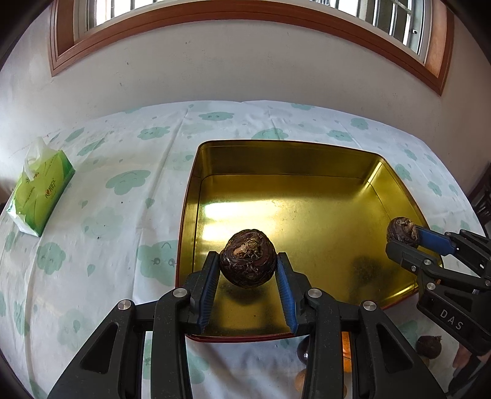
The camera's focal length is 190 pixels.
grip width for the dark wrinkled fruit at (248, 258) = 3.4 cm.
